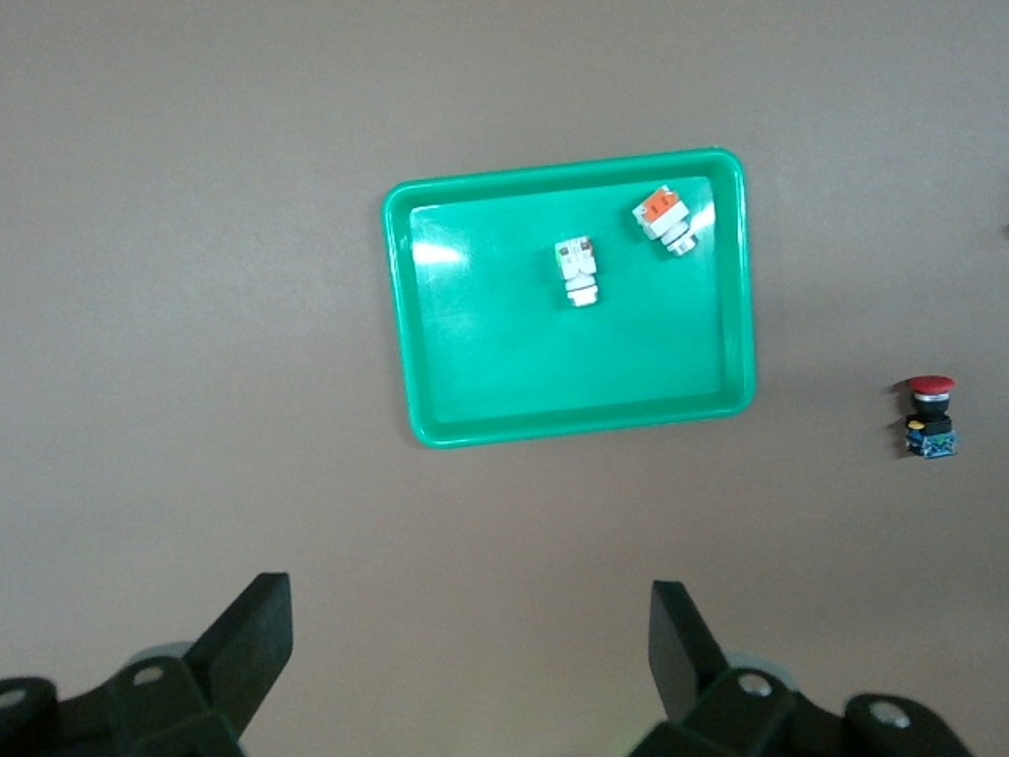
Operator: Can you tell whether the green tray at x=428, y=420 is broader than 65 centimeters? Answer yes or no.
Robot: No.
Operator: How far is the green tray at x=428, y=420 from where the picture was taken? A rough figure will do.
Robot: 0.60 meters or so.
